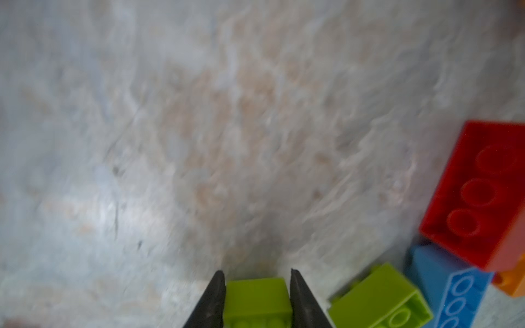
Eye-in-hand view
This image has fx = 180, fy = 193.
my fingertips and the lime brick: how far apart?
1.3 cm
